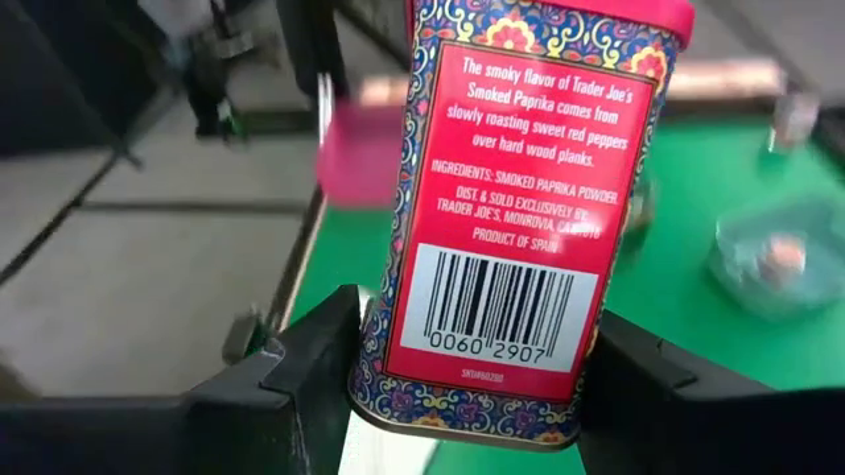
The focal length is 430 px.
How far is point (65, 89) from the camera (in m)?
2.070
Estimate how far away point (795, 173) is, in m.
0.587
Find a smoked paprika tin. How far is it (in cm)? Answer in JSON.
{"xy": [541, 73], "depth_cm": 6.5}
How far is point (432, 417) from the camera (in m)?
0.076
